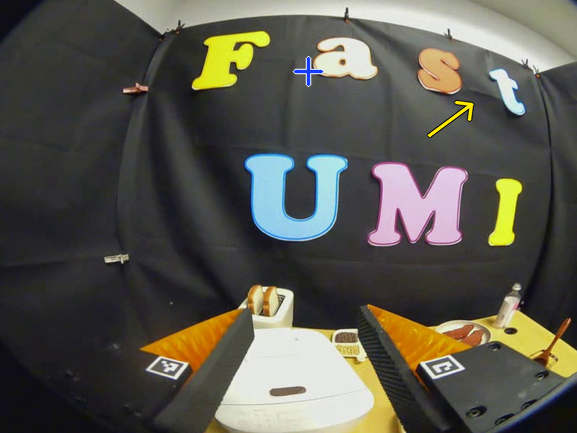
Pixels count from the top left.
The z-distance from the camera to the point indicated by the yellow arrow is 61.8 centimetres.
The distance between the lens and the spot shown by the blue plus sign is 73.5 centimetres.
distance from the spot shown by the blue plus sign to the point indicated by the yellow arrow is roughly 63.9 centimetres
